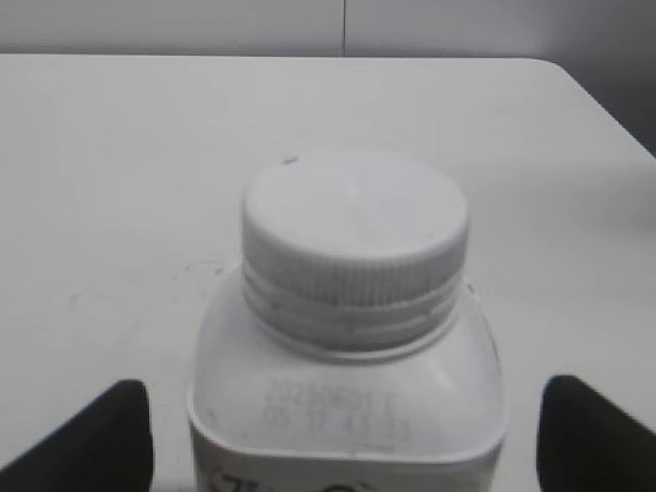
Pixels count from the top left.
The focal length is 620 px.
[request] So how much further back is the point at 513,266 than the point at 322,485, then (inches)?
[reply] 8.0 inches.
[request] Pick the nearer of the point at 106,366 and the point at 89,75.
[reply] The point at 106,366.
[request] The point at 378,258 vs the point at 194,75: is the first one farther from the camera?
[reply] Nope.
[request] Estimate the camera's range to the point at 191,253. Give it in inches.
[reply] 12.1 inches.
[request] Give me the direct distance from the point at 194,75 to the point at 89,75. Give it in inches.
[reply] 3.3 inches.
